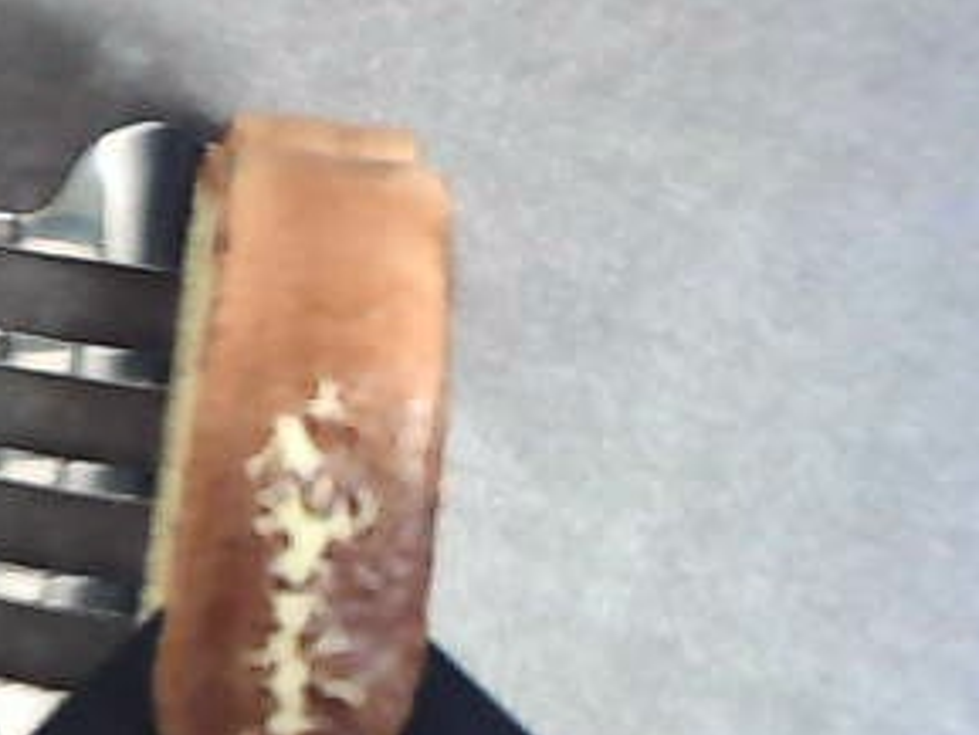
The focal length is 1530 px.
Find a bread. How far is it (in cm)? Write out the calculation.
Location: (306, 411)
Edge pixels: (166, 614), (426, 635)
Span in the image = √((426 - 166)² + (635 - 614)²) = 261 px
True span ≈ 1.6 cm
Depth = focal length · true span / span in the image = 1530 · 1.6 / 261 = 9.4 cm
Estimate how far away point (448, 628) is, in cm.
25.3
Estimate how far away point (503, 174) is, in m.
0.247
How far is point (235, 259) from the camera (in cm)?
9.7
